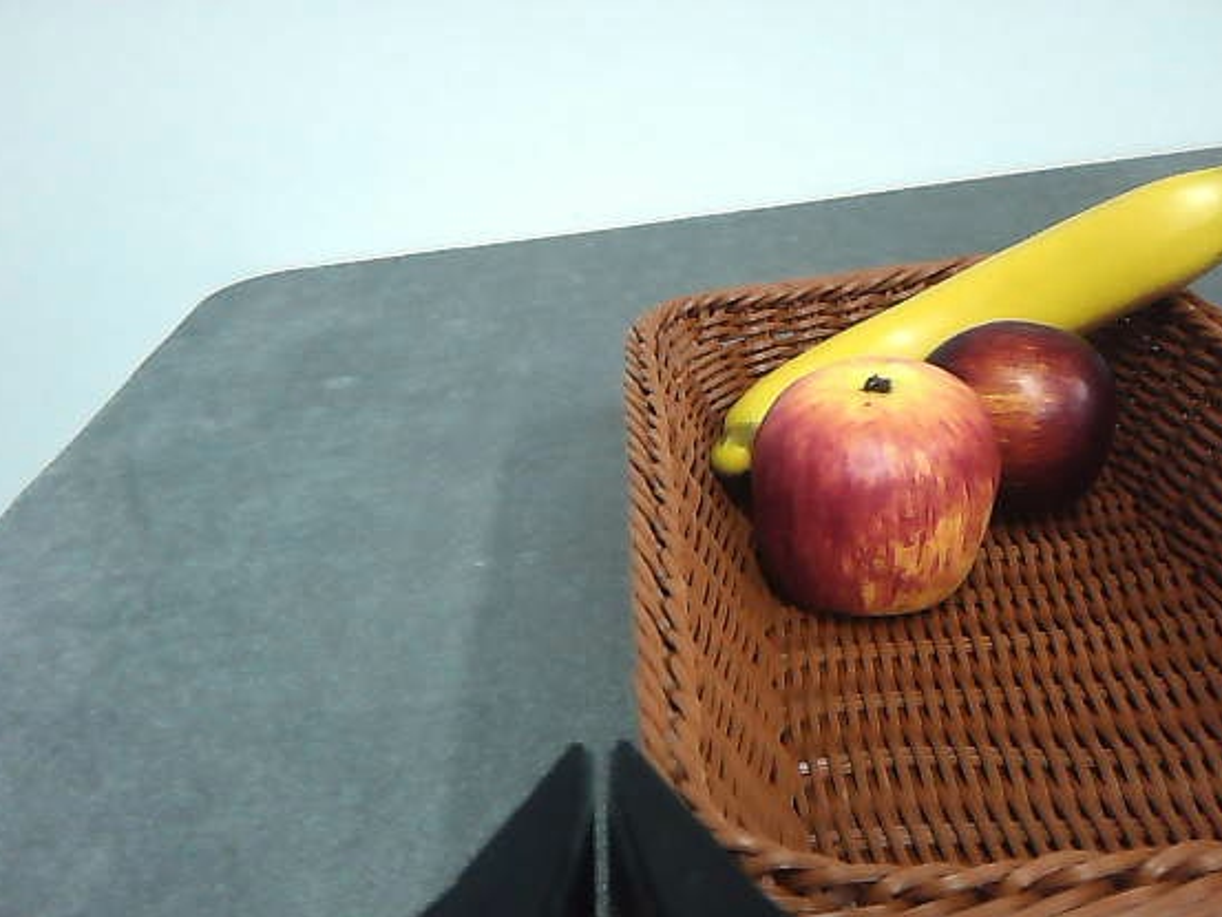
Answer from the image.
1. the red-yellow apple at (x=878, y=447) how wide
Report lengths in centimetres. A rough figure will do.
7
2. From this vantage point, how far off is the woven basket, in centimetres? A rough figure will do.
25
